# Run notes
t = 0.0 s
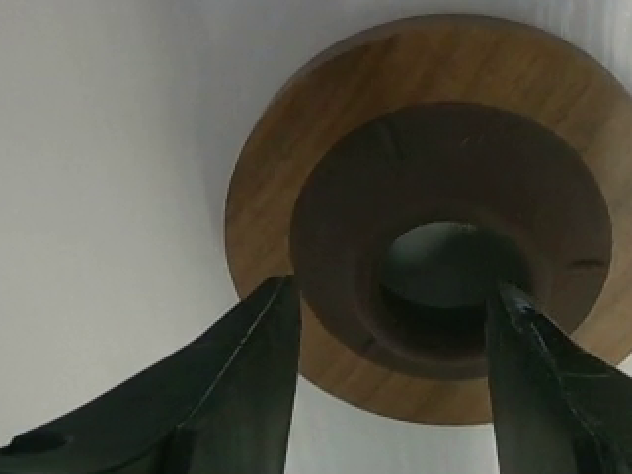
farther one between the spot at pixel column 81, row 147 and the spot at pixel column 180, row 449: the spot at pixel column 81, row 147
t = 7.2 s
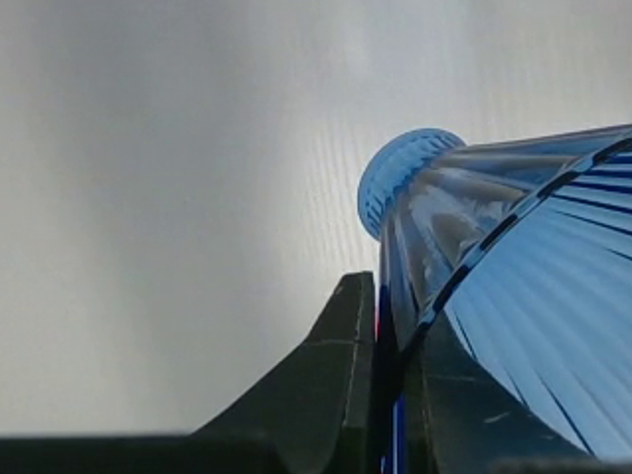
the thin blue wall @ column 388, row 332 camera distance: 11.4 centimeters
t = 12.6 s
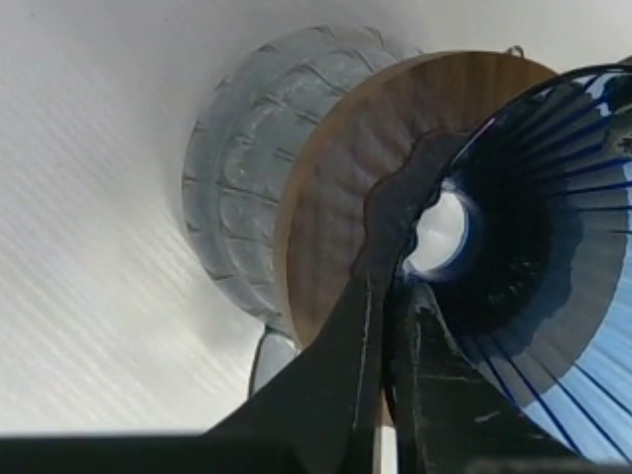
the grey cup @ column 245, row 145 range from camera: 25.2 centimeters
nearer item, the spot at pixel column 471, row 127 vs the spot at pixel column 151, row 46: the spot at pixel column 471, row 127
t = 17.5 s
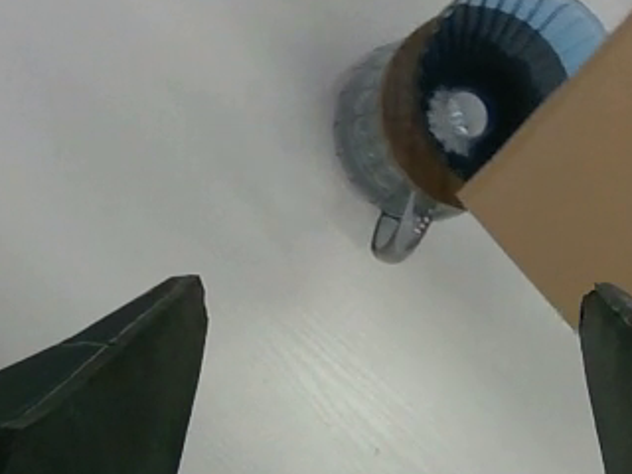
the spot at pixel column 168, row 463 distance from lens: 13.3 centimeters
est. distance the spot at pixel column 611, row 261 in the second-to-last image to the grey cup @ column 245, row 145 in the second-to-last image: 12.2 centimeters
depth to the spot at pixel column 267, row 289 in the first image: 13.8 centimeters
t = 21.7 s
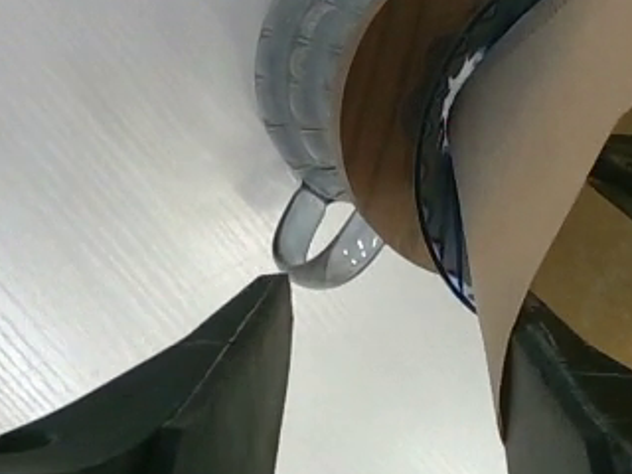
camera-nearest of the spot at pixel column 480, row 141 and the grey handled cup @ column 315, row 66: the spot at pixel column 480, row 141
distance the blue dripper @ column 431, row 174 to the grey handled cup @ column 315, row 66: 10.6 centimeters
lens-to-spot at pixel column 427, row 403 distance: 37.2 centimeters
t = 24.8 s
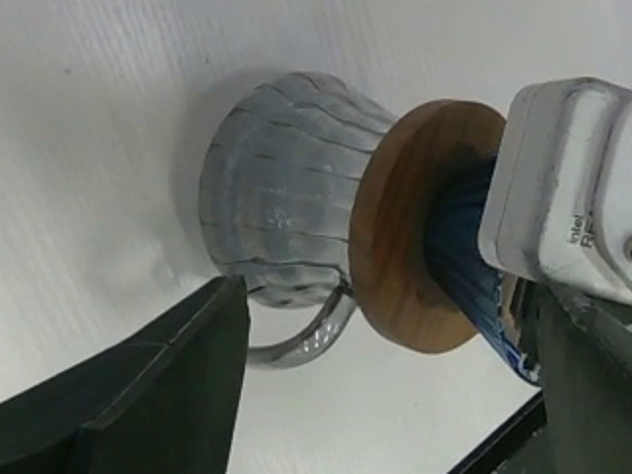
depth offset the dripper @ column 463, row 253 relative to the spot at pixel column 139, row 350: 15.3 centimeters
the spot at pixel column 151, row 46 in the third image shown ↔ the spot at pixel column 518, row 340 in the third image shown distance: 15.0 centimeters
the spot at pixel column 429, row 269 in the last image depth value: 28.3 centimeters
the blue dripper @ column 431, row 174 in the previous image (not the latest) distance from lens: 17.0 centimeters
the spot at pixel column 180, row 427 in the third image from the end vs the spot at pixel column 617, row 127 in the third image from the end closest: the spot at pixel column 180, row 427 in the third image from the end
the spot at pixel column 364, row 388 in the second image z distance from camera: 9.2 centimeters
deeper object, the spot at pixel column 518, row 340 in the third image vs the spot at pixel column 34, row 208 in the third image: the spot at pixel column 34, row 208 in the third image
